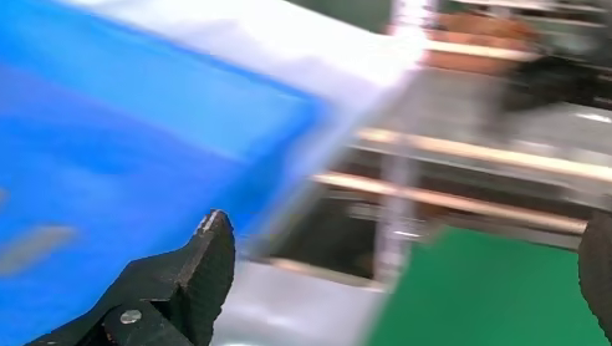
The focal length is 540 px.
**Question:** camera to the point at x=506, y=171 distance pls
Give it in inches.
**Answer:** approx. 40.7 in

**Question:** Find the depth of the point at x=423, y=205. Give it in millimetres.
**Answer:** approx. 1039 mm

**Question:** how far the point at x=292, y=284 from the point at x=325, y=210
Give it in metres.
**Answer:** approx. 0.698 m

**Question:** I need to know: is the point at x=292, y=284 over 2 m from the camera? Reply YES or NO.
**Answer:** NO

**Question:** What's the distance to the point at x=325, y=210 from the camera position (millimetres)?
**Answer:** approx. 1477 mm

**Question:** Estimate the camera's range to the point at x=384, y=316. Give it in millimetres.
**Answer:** approx. 691 mm

